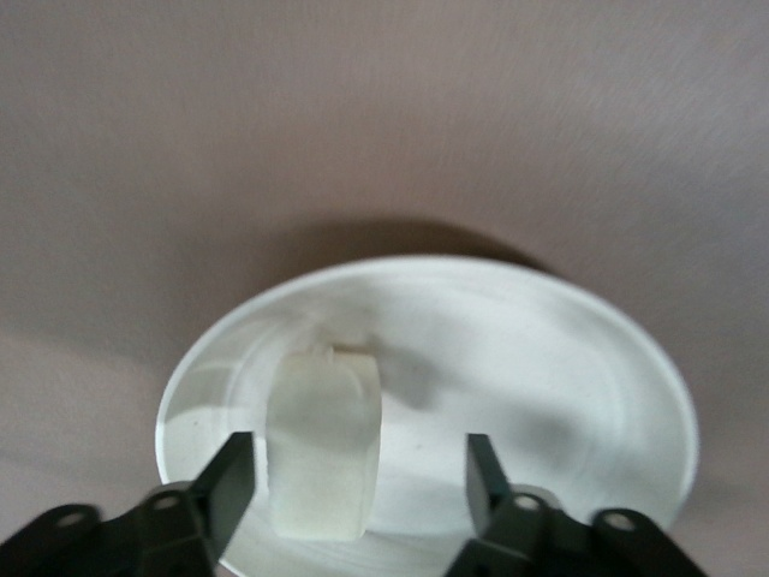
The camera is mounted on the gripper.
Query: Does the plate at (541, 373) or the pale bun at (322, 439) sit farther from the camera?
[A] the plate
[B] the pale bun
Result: [A]
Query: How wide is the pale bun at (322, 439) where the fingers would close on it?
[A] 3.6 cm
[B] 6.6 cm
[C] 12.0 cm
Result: [A]
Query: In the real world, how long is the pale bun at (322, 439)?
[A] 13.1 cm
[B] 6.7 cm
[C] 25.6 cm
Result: [B]
